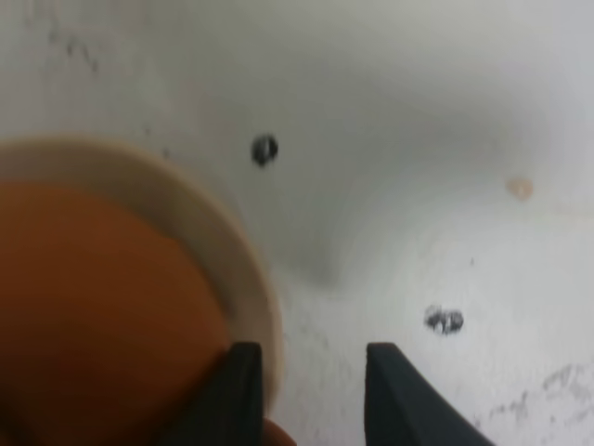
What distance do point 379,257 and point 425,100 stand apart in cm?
4.3

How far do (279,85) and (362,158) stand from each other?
0.095ft

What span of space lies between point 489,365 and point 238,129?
94 mm

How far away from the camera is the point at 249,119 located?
0.492 ft

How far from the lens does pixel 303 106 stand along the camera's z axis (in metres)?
0.15

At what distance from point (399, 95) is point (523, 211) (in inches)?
1.79

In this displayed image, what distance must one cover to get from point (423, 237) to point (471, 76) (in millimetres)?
43

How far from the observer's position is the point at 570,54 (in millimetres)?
144

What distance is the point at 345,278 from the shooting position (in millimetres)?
153

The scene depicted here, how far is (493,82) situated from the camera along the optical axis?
145mm

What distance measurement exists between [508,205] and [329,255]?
4.9 cm

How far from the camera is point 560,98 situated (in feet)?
0.48

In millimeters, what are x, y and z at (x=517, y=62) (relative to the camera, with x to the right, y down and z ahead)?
(56, -39, 144)

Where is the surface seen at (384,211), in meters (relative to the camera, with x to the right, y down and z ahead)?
(0.024, -0.002, 0.152)

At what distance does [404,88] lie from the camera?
14.6 centimetres

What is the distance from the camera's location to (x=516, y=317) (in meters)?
0.15

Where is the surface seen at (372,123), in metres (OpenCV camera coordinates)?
(0.020, -0.025, 0.148)

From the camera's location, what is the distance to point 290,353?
0.511 ft
